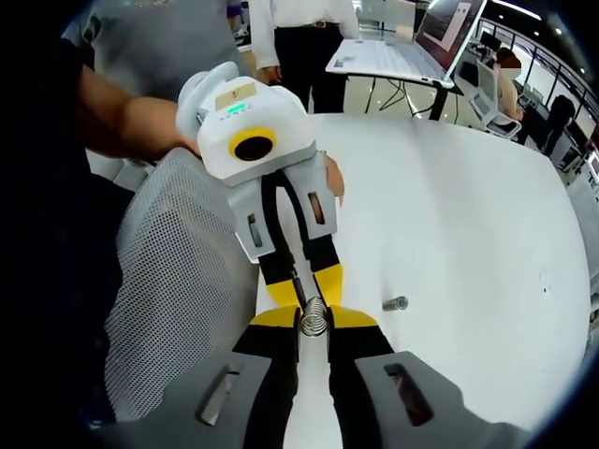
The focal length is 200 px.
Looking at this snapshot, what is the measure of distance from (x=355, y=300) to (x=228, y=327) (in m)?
0.173

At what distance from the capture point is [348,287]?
0.244 metres

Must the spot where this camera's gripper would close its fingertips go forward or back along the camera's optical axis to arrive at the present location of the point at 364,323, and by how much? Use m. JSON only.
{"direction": "back", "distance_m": 0.045}

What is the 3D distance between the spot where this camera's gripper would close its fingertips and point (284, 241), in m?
0.057

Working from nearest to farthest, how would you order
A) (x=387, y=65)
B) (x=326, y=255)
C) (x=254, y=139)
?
(x=254, y=139), (x=326, y=255), (x=387, y=65)

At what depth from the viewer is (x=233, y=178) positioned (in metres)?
0.133

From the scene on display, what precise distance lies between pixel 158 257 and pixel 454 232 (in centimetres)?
40.8

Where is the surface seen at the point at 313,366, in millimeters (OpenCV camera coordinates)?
(7, 183, 197)

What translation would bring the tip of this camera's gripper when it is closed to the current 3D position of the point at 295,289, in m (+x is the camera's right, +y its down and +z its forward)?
(-0.013, -0.011, 0.013)

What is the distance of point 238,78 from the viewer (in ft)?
0.313

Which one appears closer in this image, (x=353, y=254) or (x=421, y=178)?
(x=353, y=254)

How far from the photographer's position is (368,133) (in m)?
0.390

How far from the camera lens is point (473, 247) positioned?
24.3cm

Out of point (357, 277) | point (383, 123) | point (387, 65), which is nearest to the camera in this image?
point (357, 277)

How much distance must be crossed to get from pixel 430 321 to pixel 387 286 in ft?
0.277

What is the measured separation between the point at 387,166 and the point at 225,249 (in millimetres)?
305

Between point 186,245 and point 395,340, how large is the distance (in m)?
0.279

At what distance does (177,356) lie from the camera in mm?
143

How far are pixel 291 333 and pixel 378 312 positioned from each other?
0.191 metres

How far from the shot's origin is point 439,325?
0.199 metres

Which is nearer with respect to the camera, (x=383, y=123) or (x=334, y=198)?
(x=334, y=198)

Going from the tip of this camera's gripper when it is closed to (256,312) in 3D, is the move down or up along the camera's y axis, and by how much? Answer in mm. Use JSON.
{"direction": "down", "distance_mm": 65}

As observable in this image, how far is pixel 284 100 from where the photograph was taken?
3.45 inches

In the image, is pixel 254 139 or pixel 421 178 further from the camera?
pixel 421 178

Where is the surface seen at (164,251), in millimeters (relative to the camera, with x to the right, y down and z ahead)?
(-150, 33, 167)

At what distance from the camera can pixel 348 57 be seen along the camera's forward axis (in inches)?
13.08

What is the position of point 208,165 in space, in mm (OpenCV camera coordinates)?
(-61, -34, 108)
